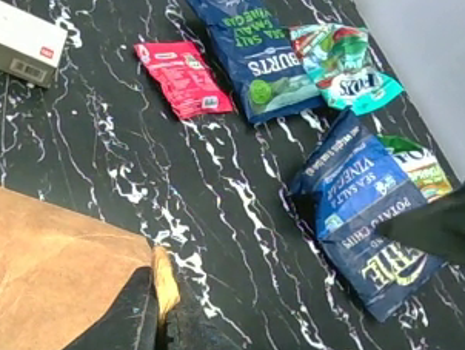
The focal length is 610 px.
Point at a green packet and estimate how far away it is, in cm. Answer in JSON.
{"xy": [414, 158], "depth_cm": 73.1}
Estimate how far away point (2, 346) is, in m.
0.21
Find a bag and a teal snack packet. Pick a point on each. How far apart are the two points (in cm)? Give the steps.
Bag: at (353, 187), depth ≈ 66.2 cm
Teal snack packet: at (331, 50), depth ≈ 79.1 cm
Difference in the image plane ≈ 18.5 cm
Depth difference = 79.1 - 66.2 = 12.9 cm
Total distance = √(difference in the image plane² + depth difference²) = √(18.5² + 12.9²) = 22.6 cm
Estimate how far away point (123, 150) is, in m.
0.59
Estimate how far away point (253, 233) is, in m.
0.61
